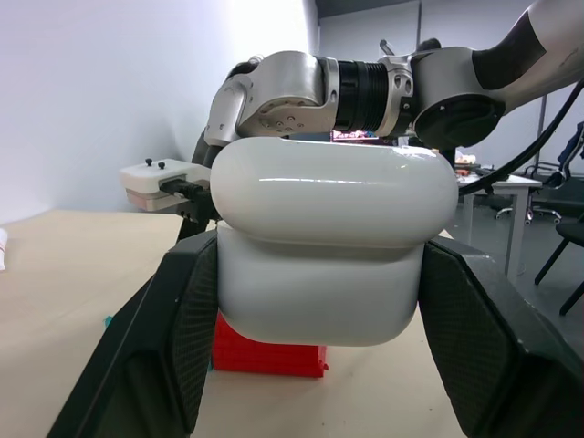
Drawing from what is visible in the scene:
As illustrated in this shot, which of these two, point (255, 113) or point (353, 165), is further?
point (255, 113)

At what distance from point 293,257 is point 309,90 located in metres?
0.208

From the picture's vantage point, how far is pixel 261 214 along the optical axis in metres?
0.075

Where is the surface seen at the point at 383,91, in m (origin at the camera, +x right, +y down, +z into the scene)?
(0.071, -0.100, 0.274)

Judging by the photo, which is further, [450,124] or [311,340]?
[450,124]

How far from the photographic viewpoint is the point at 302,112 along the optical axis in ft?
0.890

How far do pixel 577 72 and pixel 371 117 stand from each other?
5.62 inches

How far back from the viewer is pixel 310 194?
0.242 feet

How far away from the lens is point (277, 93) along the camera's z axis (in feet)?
0.856

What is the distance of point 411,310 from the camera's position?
0.087m

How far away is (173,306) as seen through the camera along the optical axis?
64mm

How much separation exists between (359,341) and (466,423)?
0.027 m

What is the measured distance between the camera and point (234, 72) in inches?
11.82

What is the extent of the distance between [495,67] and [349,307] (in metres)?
0.261

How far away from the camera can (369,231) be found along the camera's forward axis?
7.5cm

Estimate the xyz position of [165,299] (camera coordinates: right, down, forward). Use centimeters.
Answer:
(-2.3, 1.4, 6.6)

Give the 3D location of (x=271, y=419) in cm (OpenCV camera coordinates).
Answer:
(-1.1, 11.7, 21.1)

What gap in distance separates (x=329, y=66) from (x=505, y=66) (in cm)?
12.7

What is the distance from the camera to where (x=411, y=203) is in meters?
0.074

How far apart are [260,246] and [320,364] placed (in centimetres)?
18.2

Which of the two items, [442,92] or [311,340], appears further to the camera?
[442,92]
